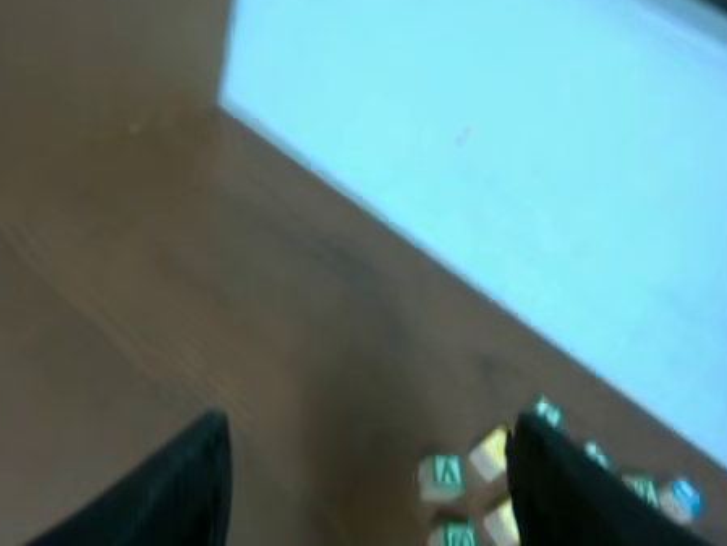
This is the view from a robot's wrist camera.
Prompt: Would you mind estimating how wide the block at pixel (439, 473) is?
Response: Roughly 4.0 cm.

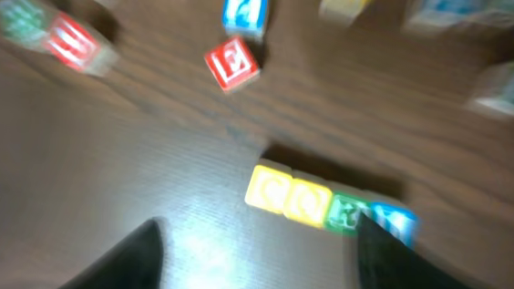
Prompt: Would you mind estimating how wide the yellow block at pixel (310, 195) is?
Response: Roughly 3.0 cm.

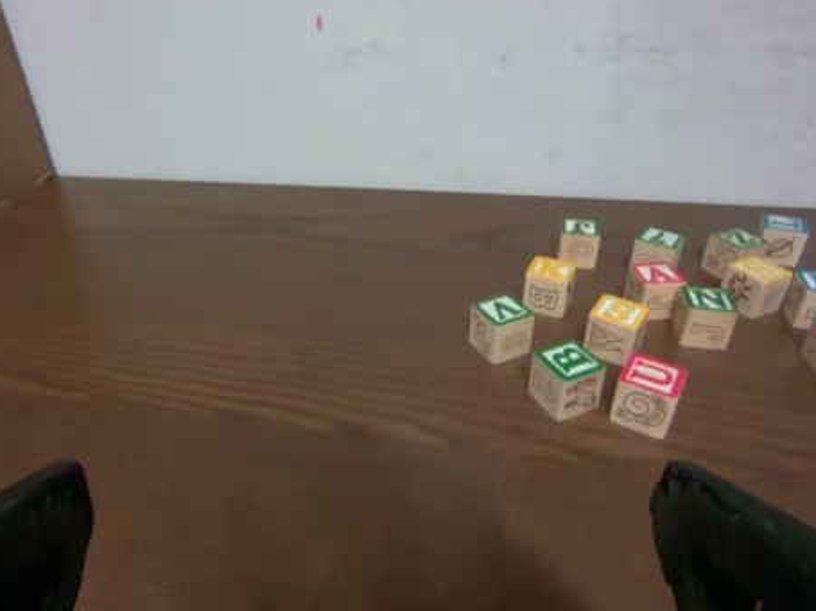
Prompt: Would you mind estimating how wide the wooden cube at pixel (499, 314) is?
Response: Roughly 3.8 cm.

